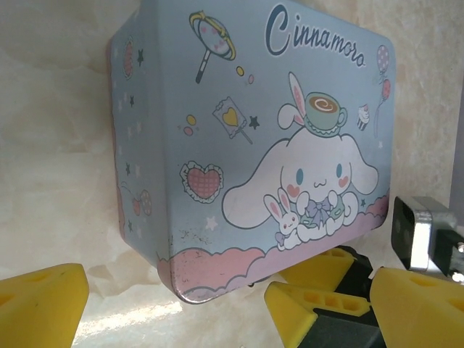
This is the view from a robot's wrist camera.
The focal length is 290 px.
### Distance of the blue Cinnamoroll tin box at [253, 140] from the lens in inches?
4.8 in

